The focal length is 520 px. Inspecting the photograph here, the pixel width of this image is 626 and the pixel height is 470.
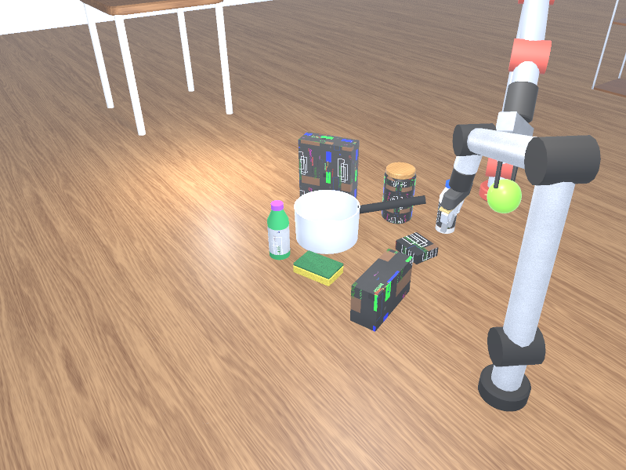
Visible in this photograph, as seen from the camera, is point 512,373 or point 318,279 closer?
point 512,373

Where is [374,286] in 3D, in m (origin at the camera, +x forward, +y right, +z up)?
(1.063, 0.126, -0.104)

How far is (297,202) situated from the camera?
4.489ft

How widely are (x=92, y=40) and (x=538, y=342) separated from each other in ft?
6.623

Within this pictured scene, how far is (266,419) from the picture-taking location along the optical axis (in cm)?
91.1

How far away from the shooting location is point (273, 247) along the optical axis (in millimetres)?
1291

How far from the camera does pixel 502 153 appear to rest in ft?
2.841

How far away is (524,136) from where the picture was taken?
0.818 m

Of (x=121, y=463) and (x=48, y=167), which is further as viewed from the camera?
(x=48, y=167)

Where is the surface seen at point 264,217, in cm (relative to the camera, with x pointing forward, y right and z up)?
(148.0, -13.8, 4.9)

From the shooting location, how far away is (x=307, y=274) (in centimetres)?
123.7

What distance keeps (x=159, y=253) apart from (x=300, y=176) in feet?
1.407

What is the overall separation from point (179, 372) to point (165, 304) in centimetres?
21.1

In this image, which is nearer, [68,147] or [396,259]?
[396,259]

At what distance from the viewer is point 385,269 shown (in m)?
1.109

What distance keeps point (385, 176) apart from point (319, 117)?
2.742 feet

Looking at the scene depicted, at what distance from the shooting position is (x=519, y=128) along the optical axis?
1145 millimetres
